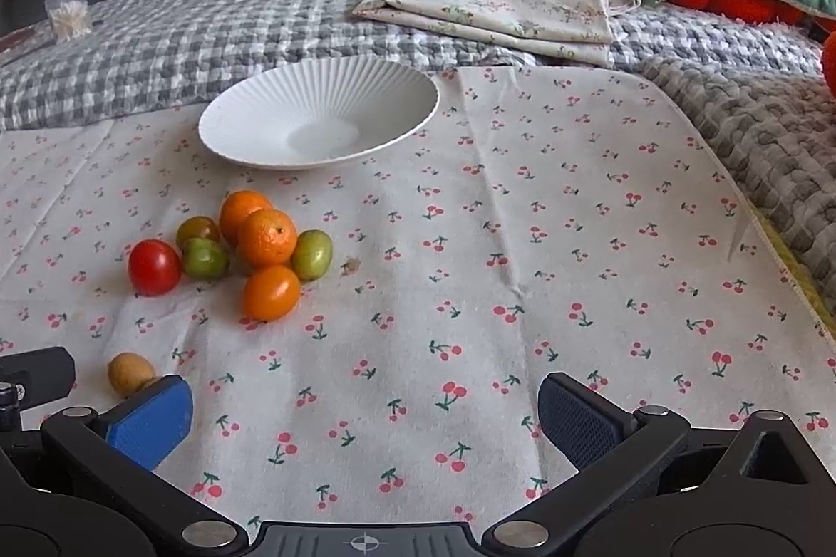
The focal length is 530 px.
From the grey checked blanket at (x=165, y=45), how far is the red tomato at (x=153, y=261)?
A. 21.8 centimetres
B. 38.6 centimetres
B. 38.6 centimetres
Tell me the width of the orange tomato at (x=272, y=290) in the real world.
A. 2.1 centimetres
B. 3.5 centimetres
B. 3.5 centimetres
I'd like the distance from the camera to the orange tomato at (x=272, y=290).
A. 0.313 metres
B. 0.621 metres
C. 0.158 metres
A. 0.313 metres
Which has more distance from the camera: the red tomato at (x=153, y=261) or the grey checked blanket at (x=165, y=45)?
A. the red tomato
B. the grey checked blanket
B. the grey checked blanket
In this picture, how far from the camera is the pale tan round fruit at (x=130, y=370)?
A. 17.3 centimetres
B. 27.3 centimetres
B. 27.3 centimetres
